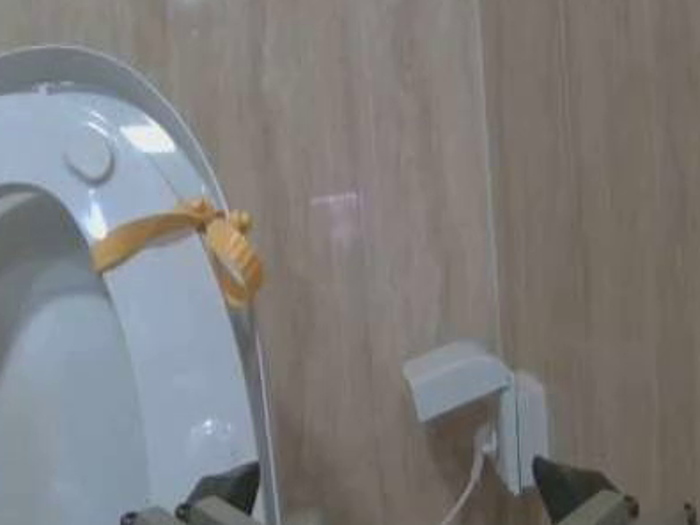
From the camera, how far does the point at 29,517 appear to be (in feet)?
1.563

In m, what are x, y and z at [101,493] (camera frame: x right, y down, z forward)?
(-0.205, 0.144, 0.475)

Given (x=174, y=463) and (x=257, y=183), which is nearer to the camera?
(x=174, y=463)

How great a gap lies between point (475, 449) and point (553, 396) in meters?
0.117

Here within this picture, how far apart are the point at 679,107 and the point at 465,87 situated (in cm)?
37.9

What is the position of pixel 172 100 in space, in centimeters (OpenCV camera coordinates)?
(-22.6, -15.5, 75.3)

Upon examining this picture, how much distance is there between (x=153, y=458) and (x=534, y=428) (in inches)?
16.97

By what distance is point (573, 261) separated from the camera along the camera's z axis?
59.9cm

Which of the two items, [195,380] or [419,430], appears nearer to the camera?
[195,380]

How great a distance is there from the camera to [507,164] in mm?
753

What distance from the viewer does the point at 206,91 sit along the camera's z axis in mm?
755

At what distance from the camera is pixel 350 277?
29.27 inches

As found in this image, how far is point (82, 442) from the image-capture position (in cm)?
48.1

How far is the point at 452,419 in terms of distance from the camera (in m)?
0.728

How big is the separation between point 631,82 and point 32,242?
50.6 centimetres

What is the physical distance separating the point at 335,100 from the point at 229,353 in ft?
1.384

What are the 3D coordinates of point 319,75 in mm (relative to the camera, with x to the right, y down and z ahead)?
(-38, -183, 762)

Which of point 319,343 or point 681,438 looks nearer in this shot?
point 681,438

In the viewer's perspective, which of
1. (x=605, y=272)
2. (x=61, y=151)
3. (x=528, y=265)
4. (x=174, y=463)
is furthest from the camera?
(x=528, y=265)

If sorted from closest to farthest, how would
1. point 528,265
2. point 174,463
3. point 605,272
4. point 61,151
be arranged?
point 174,463 < point 61,151 < point 605,272 < point 528,265

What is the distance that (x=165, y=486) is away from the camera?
1.258 feet

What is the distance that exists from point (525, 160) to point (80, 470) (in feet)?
1.784

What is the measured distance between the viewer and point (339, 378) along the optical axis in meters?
0.734
